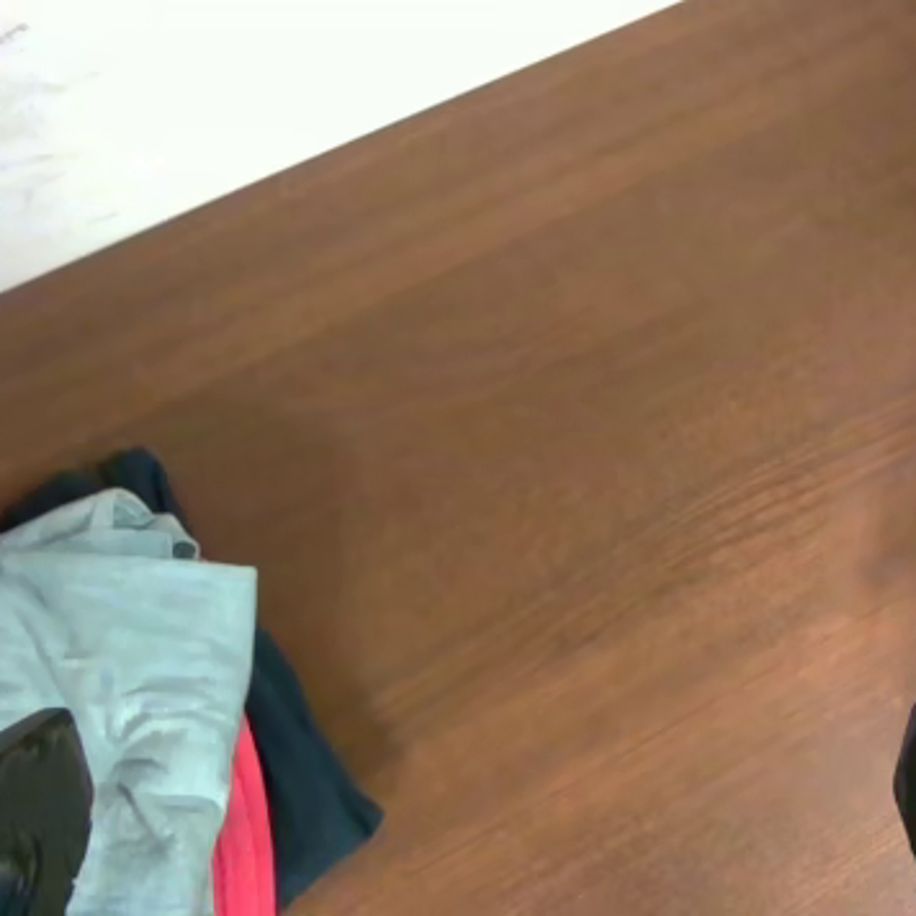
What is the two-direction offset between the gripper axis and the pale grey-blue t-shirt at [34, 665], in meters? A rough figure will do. You'd move 0.20 m to the left and 0.17 m down.
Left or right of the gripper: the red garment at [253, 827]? Going by the photo, left.
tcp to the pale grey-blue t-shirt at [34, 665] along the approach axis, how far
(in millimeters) Close to 215 mm.
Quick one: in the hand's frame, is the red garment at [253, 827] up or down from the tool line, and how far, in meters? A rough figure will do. The up/down move of the end effector in its own frame that lines it up with the red garment at [253, 827] is 0.26 m down.
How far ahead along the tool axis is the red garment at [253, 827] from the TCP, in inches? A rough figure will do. About 8 in along the axis.
